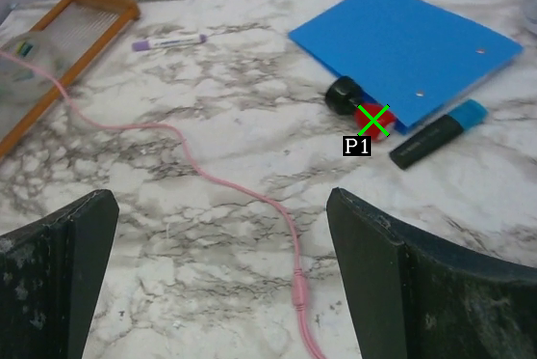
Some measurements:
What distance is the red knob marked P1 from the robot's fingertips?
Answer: 291 millimeters
